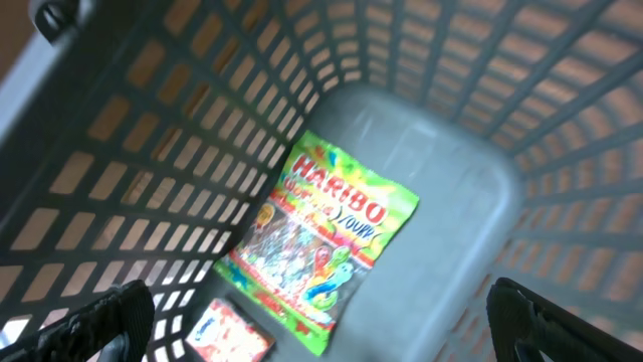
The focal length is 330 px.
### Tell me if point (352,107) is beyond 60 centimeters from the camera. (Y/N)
N

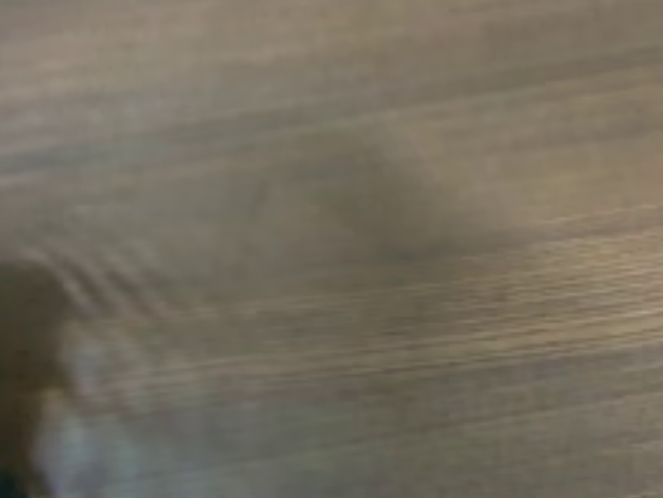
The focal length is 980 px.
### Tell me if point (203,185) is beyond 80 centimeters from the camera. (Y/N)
N

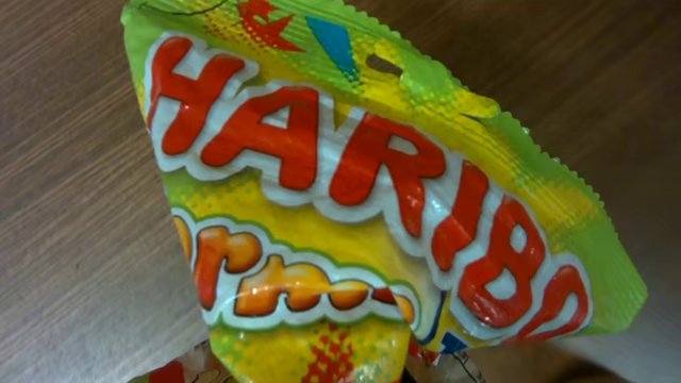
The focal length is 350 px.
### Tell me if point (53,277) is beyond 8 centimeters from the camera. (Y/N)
Y

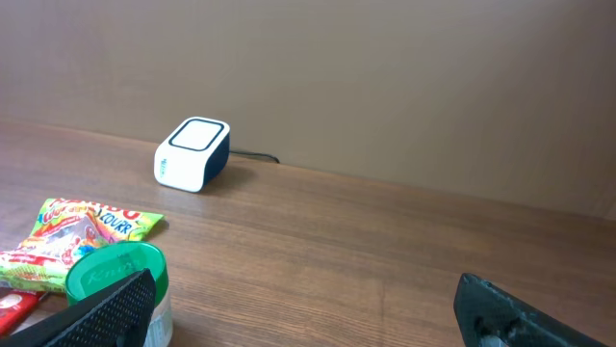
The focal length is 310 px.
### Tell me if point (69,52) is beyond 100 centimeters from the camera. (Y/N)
N

